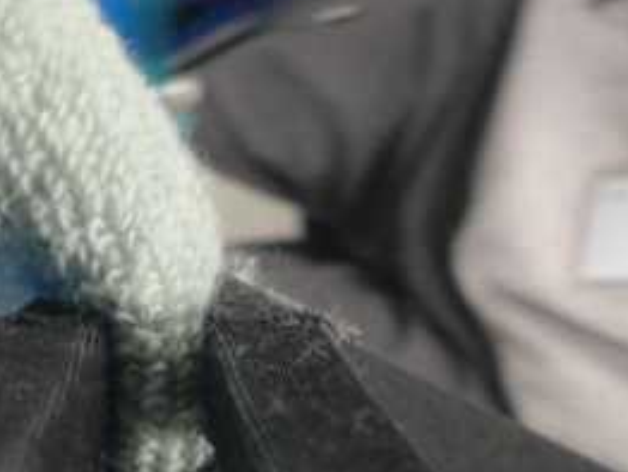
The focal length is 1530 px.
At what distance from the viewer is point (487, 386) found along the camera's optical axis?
2.608 ft

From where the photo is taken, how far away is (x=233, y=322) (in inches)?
5.56

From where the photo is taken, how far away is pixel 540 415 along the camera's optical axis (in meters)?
0.78

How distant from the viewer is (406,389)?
0.12 m

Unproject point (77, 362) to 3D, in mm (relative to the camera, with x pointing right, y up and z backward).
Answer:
(-20, -11, -127)

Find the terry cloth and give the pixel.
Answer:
(8, 99)

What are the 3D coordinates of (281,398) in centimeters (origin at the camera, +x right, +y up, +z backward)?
(-0.2, -1.3, -11.8)

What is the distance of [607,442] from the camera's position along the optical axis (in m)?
0.78

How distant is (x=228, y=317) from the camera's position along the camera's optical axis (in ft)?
0.47

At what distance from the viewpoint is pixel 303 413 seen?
0.12 meters

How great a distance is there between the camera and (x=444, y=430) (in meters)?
0.11
